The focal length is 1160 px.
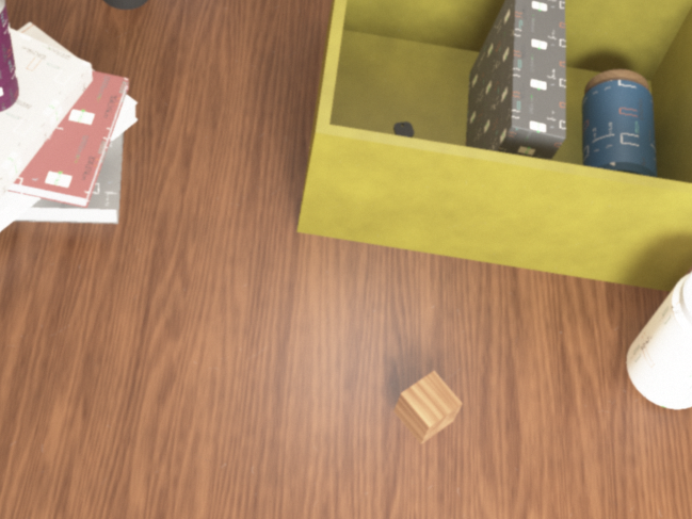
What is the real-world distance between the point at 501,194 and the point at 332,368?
9.22 inches

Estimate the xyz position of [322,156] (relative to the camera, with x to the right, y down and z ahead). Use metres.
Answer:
(-0.022, -0.097, 1.088)

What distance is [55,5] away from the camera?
1.318 metres

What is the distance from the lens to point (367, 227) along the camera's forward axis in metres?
1.182

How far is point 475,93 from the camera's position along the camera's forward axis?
1.289 meters

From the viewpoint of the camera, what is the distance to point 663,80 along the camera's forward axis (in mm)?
1328

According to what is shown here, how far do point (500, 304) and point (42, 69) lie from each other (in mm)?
520

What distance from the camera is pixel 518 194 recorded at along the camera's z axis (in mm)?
1109

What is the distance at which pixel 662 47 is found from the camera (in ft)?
4.358

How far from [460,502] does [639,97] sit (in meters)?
0.489

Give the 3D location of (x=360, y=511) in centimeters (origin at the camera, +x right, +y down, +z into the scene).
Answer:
(1.3, 22.8, 105.6)

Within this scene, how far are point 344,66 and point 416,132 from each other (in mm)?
119

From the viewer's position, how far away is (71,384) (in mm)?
1081

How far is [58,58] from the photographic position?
1.156 m
